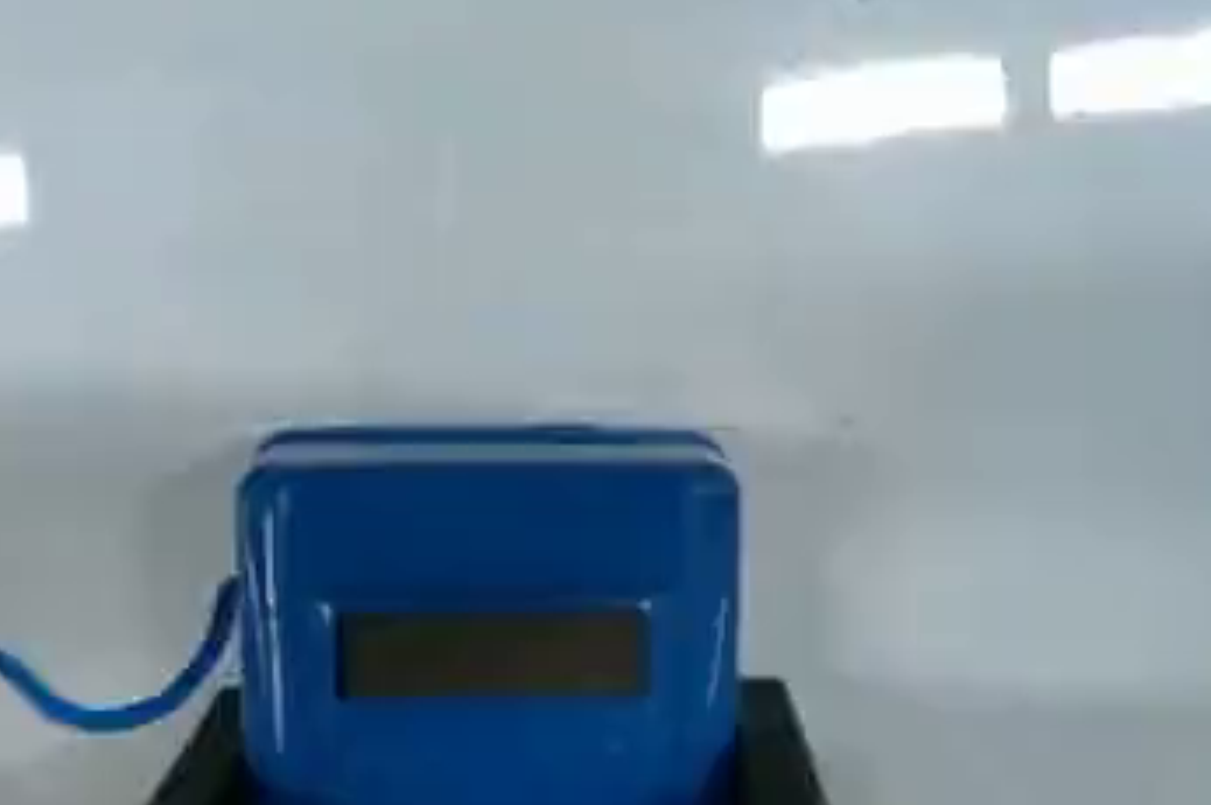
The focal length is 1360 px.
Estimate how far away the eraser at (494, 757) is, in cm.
12.8
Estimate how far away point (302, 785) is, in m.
0.125
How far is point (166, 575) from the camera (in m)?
0.167
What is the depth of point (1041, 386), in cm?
16.9
